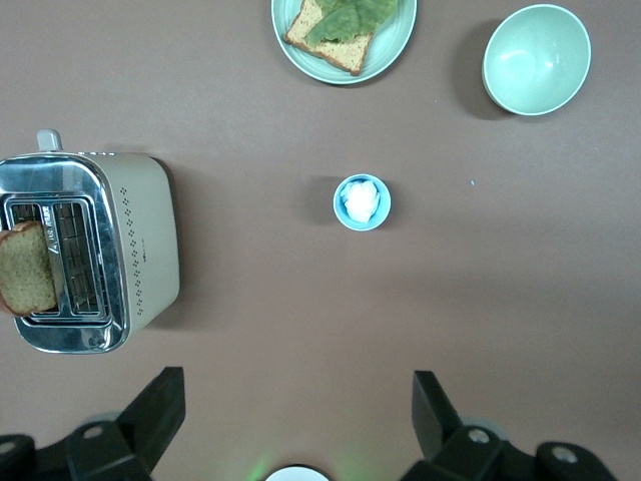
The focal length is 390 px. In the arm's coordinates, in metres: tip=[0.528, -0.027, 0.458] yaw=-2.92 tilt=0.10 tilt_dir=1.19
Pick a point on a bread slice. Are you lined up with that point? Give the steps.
Bread slice: at (27, 290)
Going straight down, the gripper lands at: (334, 233)
Error right in the image: about -0.354 m
Error up in the image: about -0.035 m
Image right, in the arm's axes = (cos(yaw), sin(yaw)) = (cos(-2.92), sin(-2.92)) = (-0.976, -0.220)
Image up, in the arm's axes = (-sin(yaw), cos(yaw)) = (0.220, -0.976)
Move = error right * image right + error up * image up = -0.354 * (-0.976, -0.220) + (-0.035) * (0.220, -0.976) = (0.338, 0.112) m
New position = tip + move = (0.528, -0.027) + (0.338, 0.112) = (0.866, 0.085) m
Length of the move = sqrt(0.338^2 + 0.112^2) = 0.356 m
Lined up (within 0.02 m)? 0.356 >= 0.02, so no
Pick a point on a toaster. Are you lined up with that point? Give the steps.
Toaster: at (103, 205)
Going straight down, the gripper lands at: (334, 233)
Error right in the image: about -0.263 m
Error up in the image: about 0.061 m
Image right, in the arm's axes = (cos(yaw), sin(yaw)) = (cos(-2.92), sin(-2.92)) = (-0.976, -0.220)
Image up, in the arm's axes = (-sin(yaw), cos(yaw)) = (0.220, -0.976)
Move = error right * image right + error up * image up = -0.263 * (-0.976, -0.220) + 0.061 * (0.220, -0.976) = (0.270, -0.002) m
New position = tip + move = (0.528, -0.027) + (0.270, -0.002) = (0.798, -0.029) m
Length of the move = sqrt(0.270^2 + (-0.002)^2) = 0.270 m
Lined up (within 0.02 m)? 0.270 >= 0.02, so no
